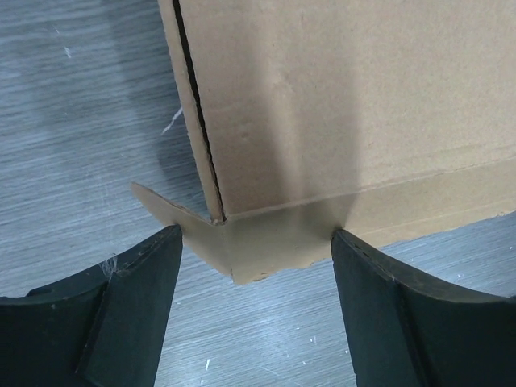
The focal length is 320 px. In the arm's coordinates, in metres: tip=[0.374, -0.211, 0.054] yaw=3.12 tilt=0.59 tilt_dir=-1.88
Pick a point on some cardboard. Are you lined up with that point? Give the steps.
Cardboard: at (360, 116)
Going straight down, the gripper lands at: (253, 230)
Error right in the image ≈ 0.036 m
Error up in the image ≈ 0.055 m
Image right, in the arm's axes = (cos(yaw), sin(yaw)) = (cos(3.12), sin(3.12)) = (-1.000, 0.022)
Image up, in the arm's axes = (-sin(yaw), cos(yaw)) = (-0.022, -1.000)
Move = error right × image right + error up × image up = 0.036 × (-1.000, 0.022) + 0.055 × (-0.022, -1.000) = (-0.037, -0.054) m
Goal = tip + move = (0.374, -0.211) + (-0.037, -0.054) = (0.337, -0.265) m
Distance to move = √((-0.037)² + (-0.054)²) = 0.065 m
Lined up (within 0.02 m)? 0.065 ≥ 0.02, so no
